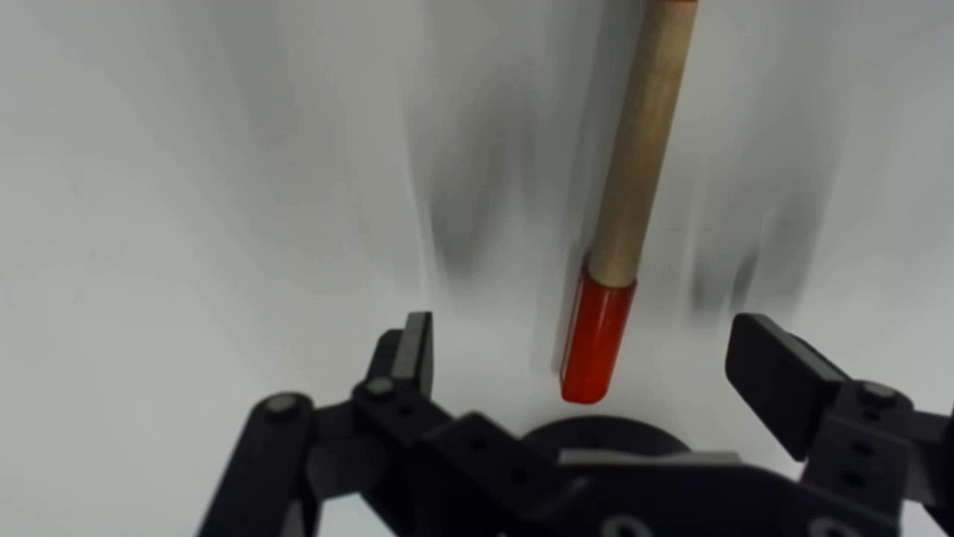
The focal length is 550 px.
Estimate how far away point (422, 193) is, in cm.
16.9
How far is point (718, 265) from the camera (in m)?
0.17
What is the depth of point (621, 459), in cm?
10.0
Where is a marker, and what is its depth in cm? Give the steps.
Position in the image: (633, 171)
Edge pixels: (603, 193), (652, 205)
Size in the image = √((652 - 603)² + (205 - 193)²) = 50 px
Real size ≈ 1.3 cm
Distance = focal length · real size / size in the image = 550 · 1.3 / 50 = 14.3 cm
